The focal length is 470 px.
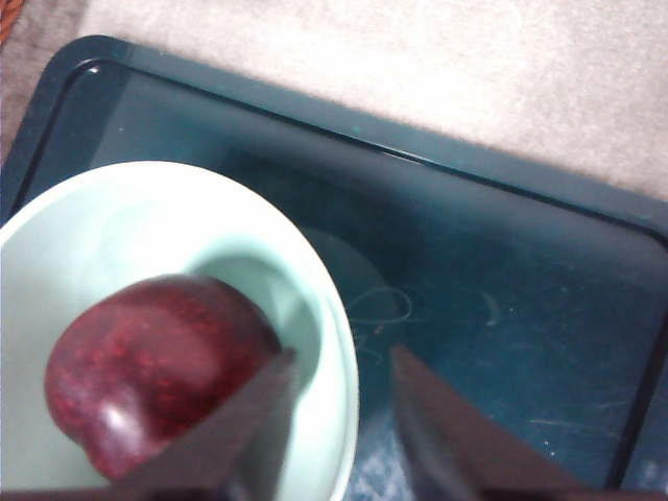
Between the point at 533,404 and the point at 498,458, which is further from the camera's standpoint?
the point at 533,404

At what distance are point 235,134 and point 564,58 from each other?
0.121 metres

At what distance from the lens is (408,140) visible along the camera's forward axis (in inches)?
6.54

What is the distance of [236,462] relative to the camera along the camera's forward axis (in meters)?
0.075

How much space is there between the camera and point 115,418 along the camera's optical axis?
11.1 cm

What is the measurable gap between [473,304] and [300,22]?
125mm

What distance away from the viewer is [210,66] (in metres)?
0.188

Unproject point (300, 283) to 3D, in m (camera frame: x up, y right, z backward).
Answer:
(-0.010, -0.012, -0.132)

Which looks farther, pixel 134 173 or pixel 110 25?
pixel 110 25

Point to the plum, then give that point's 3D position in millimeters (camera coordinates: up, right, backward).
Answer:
(156, 364), at (-28, -45, -115)

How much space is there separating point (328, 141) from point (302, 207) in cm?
2.6

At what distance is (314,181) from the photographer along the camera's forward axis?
0.174 meters

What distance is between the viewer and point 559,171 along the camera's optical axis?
155mm

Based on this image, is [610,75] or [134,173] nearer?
[134,173]

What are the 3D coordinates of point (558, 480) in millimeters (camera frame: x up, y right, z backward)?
(-33, 31, -67)

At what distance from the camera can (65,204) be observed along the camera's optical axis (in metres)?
0.127

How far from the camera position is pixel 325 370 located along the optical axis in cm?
12.6

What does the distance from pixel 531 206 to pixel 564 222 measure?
1.1 centimetres
